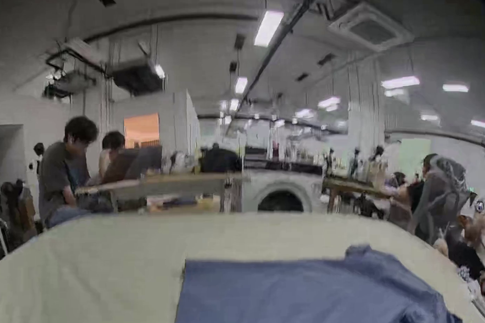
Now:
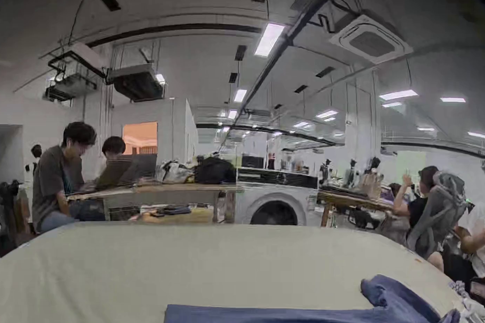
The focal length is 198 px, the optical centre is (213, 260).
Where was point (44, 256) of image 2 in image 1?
[55, 248]
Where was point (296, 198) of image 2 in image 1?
[302, 187]
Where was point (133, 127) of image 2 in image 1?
[134, 121]
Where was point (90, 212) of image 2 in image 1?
[98, 204]
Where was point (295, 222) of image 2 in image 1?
[301, 210]
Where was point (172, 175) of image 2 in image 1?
[178, 165]
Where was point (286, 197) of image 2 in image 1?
[291, 185]
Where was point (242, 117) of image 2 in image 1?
[243, 107]
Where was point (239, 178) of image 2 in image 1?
[244, 168]
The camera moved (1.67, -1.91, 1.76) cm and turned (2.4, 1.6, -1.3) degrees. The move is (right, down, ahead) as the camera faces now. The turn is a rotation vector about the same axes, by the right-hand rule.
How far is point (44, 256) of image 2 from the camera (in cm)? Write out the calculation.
Same point in image 1: (55, 248)
Lens distortion: too large to triangulate
Depth ~ 52.9 cm
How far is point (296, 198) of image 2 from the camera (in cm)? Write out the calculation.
Same point in image 1: (302, 187)
Lens distortion: too large to triangulate
Depth ~ 121.6 cm
